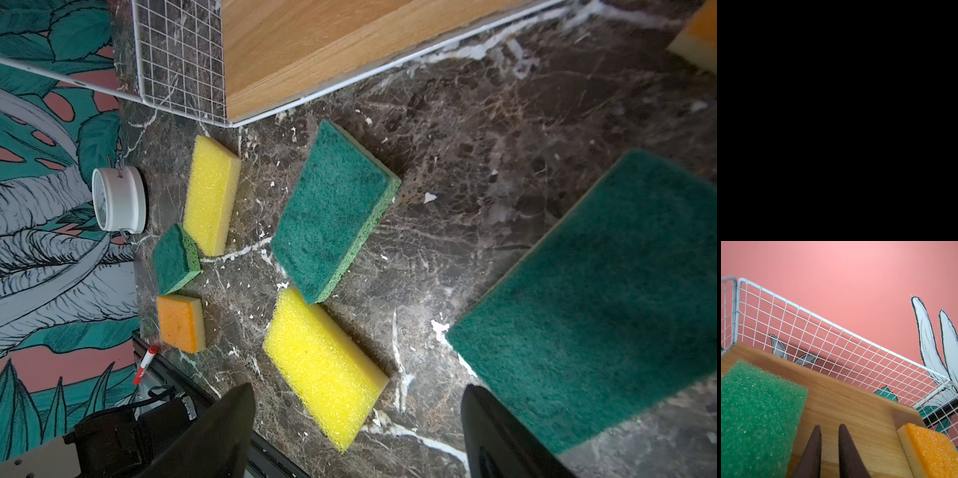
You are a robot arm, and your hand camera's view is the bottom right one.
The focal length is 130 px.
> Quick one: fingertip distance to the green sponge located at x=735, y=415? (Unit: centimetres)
6.2
